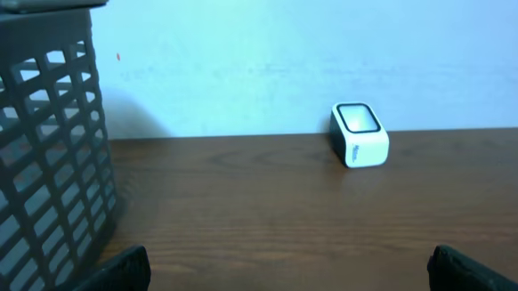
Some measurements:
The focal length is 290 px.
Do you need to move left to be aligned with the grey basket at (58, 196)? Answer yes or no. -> yes
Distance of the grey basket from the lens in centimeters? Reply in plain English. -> It's about 25.6 cm away.
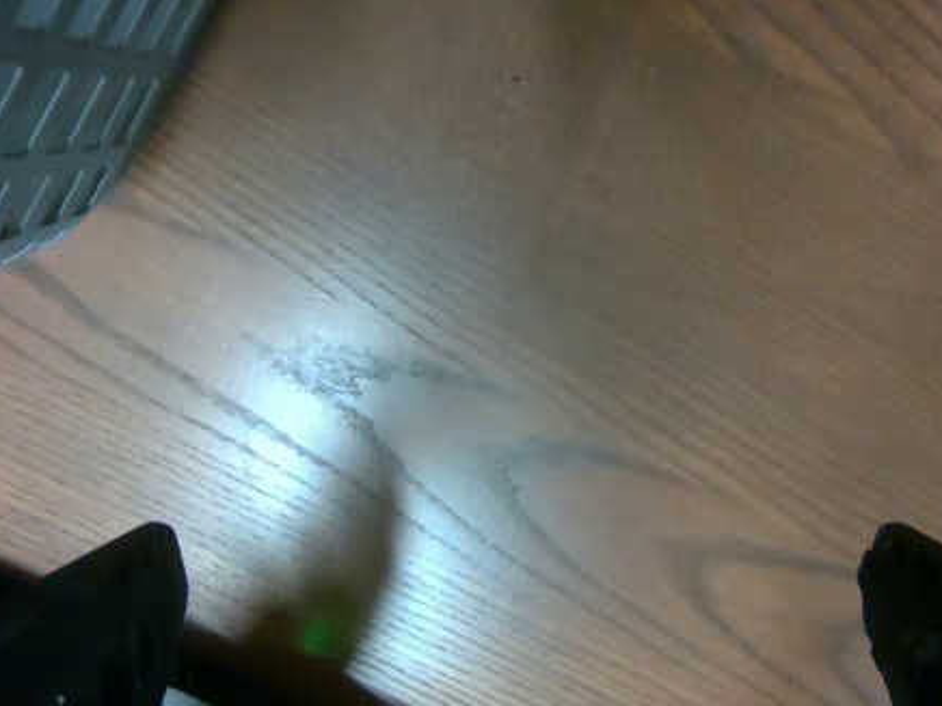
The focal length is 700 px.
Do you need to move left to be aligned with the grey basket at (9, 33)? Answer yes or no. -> yes
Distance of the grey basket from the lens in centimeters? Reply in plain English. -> It's about 15.9 cm away.
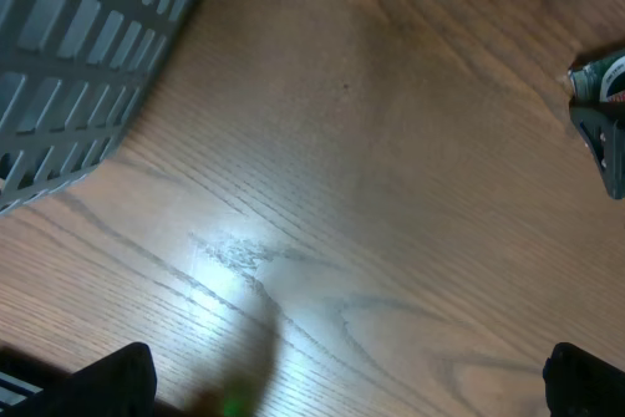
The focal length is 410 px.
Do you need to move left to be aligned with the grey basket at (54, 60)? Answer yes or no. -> yes
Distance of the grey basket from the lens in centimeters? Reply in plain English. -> It's about 15.9 cm away.
